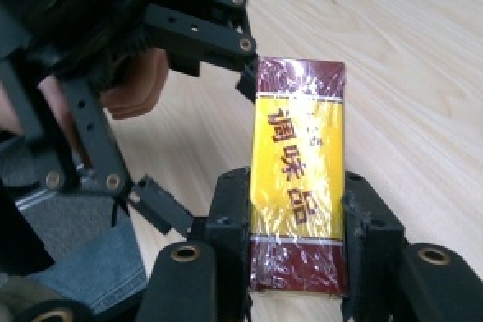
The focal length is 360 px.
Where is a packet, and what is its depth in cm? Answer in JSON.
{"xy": [298, 165], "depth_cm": 9.3}
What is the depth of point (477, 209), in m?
0.210
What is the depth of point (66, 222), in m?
1.126
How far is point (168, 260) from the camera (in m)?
0.069
